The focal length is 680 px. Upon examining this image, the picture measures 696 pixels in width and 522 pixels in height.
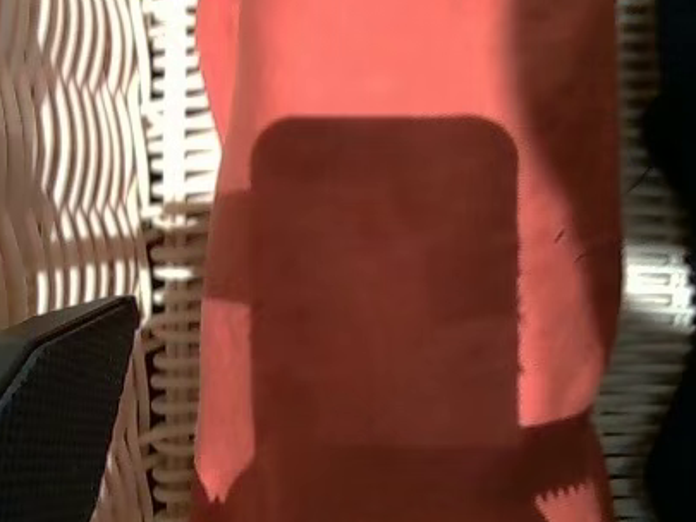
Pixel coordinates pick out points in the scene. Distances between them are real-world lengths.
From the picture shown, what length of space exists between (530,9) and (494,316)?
58mm

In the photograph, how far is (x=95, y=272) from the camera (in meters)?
0.139

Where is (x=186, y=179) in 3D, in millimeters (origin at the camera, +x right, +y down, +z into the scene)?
(-38, -19, 158)

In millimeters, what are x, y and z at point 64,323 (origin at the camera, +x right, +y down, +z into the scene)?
(-37, 8, 89)

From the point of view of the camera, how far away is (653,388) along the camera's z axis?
6.69 inches

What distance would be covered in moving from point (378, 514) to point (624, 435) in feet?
0.248

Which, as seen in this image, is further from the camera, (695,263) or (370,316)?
(695,263)

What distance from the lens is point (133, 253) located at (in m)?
0.153

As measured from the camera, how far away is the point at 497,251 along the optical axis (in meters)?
0.127

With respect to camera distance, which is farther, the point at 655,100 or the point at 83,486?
the point at 655,100

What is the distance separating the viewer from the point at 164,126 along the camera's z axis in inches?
6.17

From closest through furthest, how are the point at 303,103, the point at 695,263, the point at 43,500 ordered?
1. the point at 43,500
2. the point at 303,103
3. the point at 695,263

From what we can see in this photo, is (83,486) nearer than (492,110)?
Yes

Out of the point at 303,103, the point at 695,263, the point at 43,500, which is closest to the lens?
the point at 43,500

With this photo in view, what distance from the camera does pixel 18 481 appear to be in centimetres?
7.4

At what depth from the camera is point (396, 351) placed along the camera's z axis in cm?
12.6

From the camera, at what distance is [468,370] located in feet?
0.418

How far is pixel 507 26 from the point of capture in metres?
0.125

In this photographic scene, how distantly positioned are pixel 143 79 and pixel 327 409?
86mm

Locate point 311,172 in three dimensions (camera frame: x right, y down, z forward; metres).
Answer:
(-0.007, -0.016, 0.126)

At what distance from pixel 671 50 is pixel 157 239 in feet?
0.452

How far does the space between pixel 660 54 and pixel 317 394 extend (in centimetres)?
12.7
